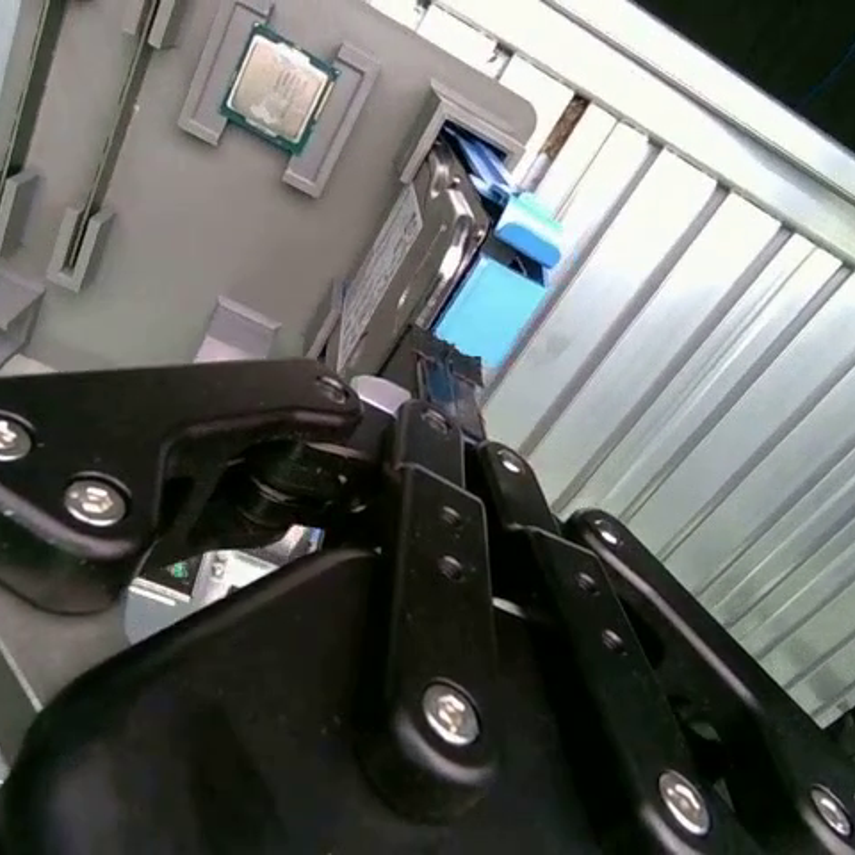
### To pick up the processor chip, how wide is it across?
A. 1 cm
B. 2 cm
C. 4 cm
C

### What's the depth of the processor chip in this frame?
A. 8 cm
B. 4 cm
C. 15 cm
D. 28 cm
D

